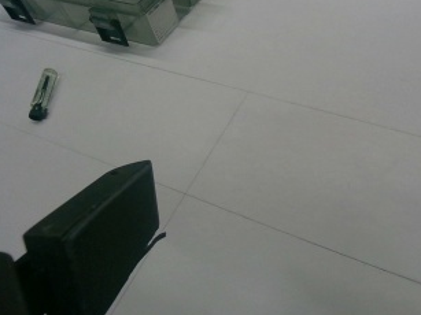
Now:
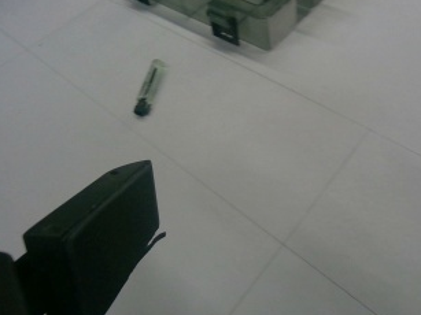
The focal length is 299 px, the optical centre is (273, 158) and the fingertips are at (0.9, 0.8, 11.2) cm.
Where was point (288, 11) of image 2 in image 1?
[167, 9]
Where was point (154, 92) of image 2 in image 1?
[50, 98]
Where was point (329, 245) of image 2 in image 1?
[224, 185]
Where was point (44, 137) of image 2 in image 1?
out of view
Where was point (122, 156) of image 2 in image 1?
[23, 159]
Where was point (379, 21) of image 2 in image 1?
[249, 9]
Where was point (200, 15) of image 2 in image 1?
[88, 26]
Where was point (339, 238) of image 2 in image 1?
[232, 178]
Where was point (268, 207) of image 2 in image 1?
[168, 168]
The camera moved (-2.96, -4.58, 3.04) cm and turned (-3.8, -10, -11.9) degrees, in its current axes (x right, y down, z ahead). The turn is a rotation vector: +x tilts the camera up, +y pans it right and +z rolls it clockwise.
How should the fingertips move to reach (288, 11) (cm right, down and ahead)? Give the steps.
Match in image 1: (167, 9)
Lens distortion: small
Corrected for the turn = (167, 9) rotated by (3.8, 10, 11.9) degrees = (254, -24)
Shift in y = -24 - 11 = -35 px
Pixels from centre = -24 - 158 = -182 px
Depth = (focal length * move down - pixels from centre * move ahead) / shift = (299 * (-4.58) - (-182) * 3.04) / (-35) = (-1369.42 - (-553.28)) / (-35) = -816.14 / (-35) = 23.3 cm
Right of the camera = (x - centre x) * depth / focal length = (288 - 273) * 23.3 / 299 = 1.2 cm
Down from the camera = (y - centre y) * depth / focal length = (11 - 158) * 23.3 / 299 = -11.5 cm
Offset = (right, down, depth) - fingertips = (1.2, -11.5, 23.3) - (0.9, 0.8, 11.2) = (0.3, -12.3, 12.1) cm
Would closing now pinch that exact spot? no
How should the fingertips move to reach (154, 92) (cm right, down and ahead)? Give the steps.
Match in image 1: (50, 98)
Lens distortion: small
Corrected for the turn = (50, 98) rotated by (3.8, 10, 11.9) degrees = (136, 48)
Shift in y = 48 - 92 = -44 px
Pixels from centre = 48 - 158 = -110 px
Depth = (focal length * move down - pixels from centre * move ahead) / shift = (299 * (-4.58) - (-110) * 3.04) / (-44) = (-1369.42 - (-334.4)) / (-44) = -1035.02 / (-44) = 23.5 cm
Right of the camera = (x - centre x) * depth / focal length = (154 - 273) * 23.5 / 299 = -9.4 cm
Down from the camera = (y - centre y) * depth / focal length = (92 - 158) * 23.5 / 299 = -5.2 cm
Offset = (right, down, depth) - fingertips = (-9.4, -5.2, 23.5) - (0.9, 0.8, 11.2) = (-10.3, -6.0, 12.3) cm
Would closing now pinch that exact spot? no
